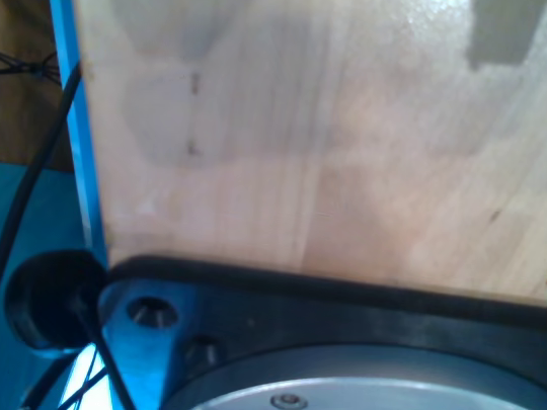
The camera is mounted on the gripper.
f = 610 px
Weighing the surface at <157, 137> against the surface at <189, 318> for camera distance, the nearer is the surface at <157, 137>.
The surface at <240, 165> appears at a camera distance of 115 millimetres.
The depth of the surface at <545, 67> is 97 millimetres.
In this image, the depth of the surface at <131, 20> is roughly 98 millimetres.
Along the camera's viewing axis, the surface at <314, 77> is 101 millimetres out.
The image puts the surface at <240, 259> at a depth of 133 millimetres.
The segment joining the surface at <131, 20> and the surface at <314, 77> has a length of 31 millimetres.
